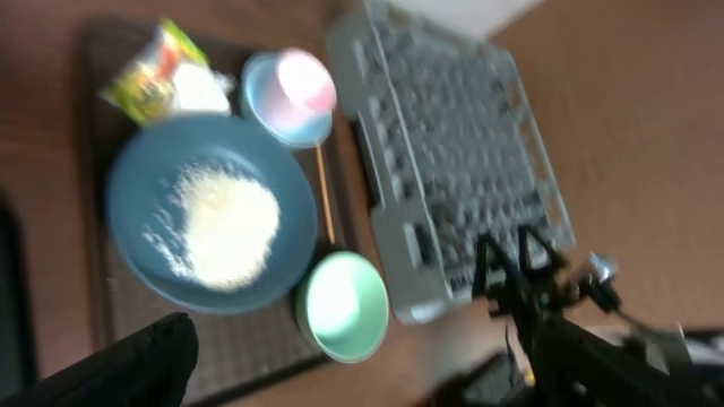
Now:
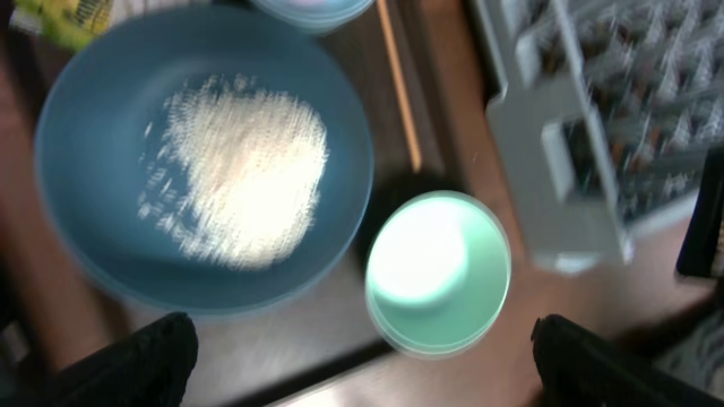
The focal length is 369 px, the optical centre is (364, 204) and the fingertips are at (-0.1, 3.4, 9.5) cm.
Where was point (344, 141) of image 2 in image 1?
[293, 216]
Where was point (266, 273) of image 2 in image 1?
[234, 295]
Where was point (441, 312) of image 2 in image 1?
[344, 341]
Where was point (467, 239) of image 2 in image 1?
[360, 289]
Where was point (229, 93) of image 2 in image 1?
[222, 170]
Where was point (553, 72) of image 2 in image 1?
[409, 197]
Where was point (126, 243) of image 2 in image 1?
[138, 256]
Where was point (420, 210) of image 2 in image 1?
[336, 264]
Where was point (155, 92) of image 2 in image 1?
[176, 160]
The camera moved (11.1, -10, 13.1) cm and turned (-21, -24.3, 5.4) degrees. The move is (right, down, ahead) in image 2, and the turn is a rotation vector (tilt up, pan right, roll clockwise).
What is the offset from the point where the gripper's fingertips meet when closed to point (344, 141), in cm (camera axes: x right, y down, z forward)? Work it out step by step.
Same point in image 1: (293, 216)
Lens distortion: small
With the camera's turn undone = (293, 216) rotated by (21, 24.3, -5.4) degrees = (449, 73)
Disparity in x = 449 - 344 = 105 px
Pixels from centre = 449 - 364 = 85 px
Depth = (focal length * move right - pixels from centre * move ahead) / disparity = (369 * 11.1 - 85 * 13.1) / 105 = (4095.9 - 1113.5) / 105 = 2982.4 / 105 = 28.4 cm
Right of the camera = (x - centre x) * depth / focal length = (344 - 364) * 28.4 / 369 = -1.5 cm
Down from the camera = (y - centre y) * depth / focal length = (141 - 204) * 28.4 / 369 = -4.8 cm
Offset = (right, down, depth) - fingertips = (-1.5, -4.8, 28.4) - (-0.1, 3.4, 9.5) = (-1.4, -8.2, 18.9) cm
Would the fingertips close on that exact spot? no
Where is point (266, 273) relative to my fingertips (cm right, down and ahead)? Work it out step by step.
Same point in image 1: (234, 295)
Lens distortion: small
With the camera's turn undone = (234, 295) rotated by (21, 24.3, -5.4) degrees = (400, 159)
Disparity in x = 400 - 266 = 134 px
Pixels from centre = 400 - 364 = 36 px
Depth = (focal length * move right - pixels from centre * move ahead) / disparity = (369 * 11.1 - 36 * 13.1) / 134 = (4095.9 - 471.6) / 134 = 3624.3 / 134 = 27.0 cm
Right of the camera = (x - centre x) * depth / focal length = (266 - 364) * 27.0 / 369 = -7.2 cm
Down from the camera = (y - centre y) * depth / focal length = (273 - 204) * 27.0 / 369 = 5.0 cm
Offset = (right, down, depth) - fingertips = (-7.2, 5.0, 27.0) - (-0.1, 3.4, 9.5) = (-7.1, 1.6, 17.5) cm
Would the fingertips close on that exact spot? no
